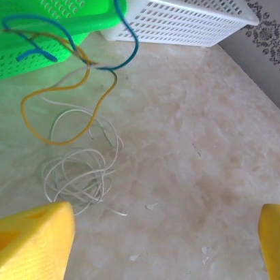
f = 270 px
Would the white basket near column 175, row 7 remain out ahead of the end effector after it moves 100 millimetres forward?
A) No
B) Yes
B
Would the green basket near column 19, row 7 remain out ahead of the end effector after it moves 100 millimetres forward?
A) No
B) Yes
B
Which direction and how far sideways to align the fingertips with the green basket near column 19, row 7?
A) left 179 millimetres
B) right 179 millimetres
A
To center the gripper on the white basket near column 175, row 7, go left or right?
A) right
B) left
A
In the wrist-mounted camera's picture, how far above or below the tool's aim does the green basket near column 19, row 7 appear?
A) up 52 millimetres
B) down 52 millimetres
A
